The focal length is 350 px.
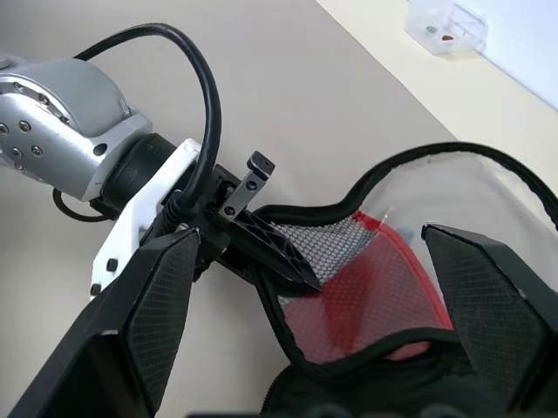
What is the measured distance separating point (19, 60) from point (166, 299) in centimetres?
17.1

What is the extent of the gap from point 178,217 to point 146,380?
0.094 metres

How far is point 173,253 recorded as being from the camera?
8.3 centimetres

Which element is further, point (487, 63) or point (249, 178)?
point (487, 63)

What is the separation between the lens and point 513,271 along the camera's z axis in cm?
7.0

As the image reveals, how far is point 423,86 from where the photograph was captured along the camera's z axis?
0.540 metres

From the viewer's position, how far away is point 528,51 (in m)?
0.556

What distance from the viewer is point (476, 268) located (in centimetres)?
7.8

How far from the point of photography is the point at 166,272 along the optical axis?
0.257ft

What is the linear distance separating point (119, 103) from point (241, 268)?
0.117 meters

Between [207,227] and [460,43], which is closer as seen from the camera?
[207,227]

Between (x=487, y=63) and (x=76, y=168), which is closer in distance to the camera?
(x=76, y=168)

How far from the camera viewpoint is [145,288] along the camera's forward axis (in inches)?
2.64

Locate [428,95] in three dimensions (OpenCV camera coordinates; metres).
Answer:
(0.235, -0.173, 0.525)

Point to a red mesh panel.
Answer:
(366, 296)

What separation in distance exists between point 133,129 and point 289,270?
0.387 ft

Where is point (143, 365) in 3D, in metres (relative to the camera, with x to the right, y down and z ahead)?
(-0.025, 0.030, 0.066)

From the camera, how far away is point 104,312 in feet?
0.203
